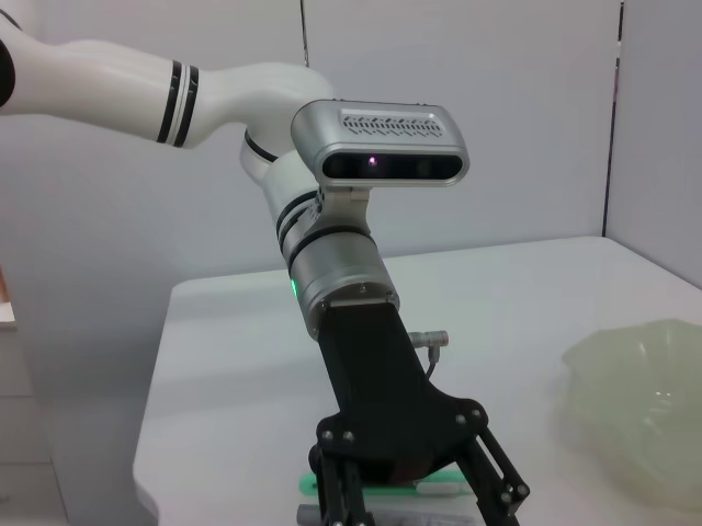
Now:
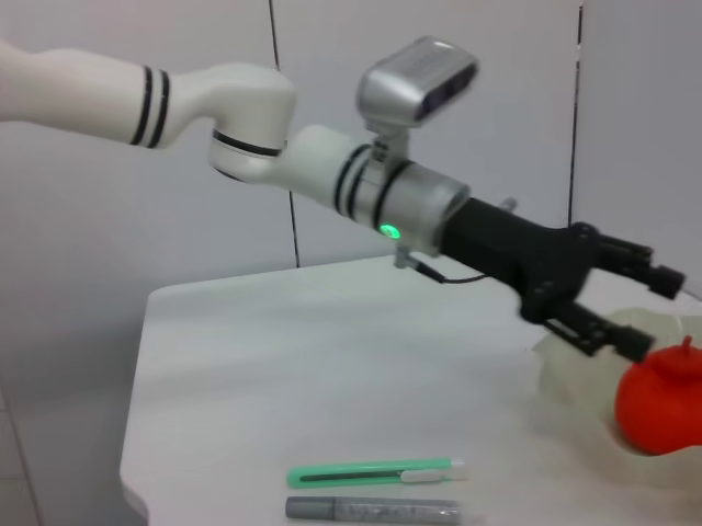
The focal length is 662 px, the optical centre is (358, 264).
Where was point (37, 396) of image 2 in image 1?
[61, 388]
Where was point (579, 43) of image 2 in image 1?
[619, 40]
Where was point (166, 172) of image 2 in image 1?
[192, 168]
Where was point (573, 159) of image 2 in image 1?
[609, 161]
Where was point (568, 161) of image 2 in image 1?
[604, 164]
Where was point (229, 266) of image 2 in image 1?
[253, 264]
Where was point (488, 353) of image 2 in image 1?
[513, 361]
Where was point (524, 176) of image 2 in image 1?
[558, 179]
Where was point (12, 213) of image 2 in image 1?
[40, 205]
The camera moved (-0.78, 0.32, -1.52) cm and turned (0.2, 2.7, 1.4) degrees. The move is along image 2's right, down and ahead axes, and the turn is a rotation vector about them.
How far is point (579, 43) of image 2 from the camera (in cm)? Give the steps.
In image 1: (619, 40)
Lens distortion: small
Without the rotation = (619, 40) rotated by (-0.2, -2.7, -1.4) degrees = (578, 41)
Shift in y = 41 − 43 = -2 px, too small to triangulate
Estimated depth ≈ 87.8 cm
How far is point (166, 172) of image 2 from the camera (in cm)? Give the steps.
In image 1: (192, 168)
Lens distortion: small
Without the rotation = (192, 168) rotated by (-0.2, -2.7, -1.4) degrees = (156, 174)
Shift in x = 156 − 166 = -10 px
Pixels from centre = 156 − 358 = -202 px
Depth = (focal length × move right − pixels from centre × move ahead) ÷ shift = (662 × (-0.78) − (-202) × (-1.52)) ÷ (-10) = (-516.36 − 307.04) ÷ (-10) = -823.4 ÷ (-10) = 82.3 cm
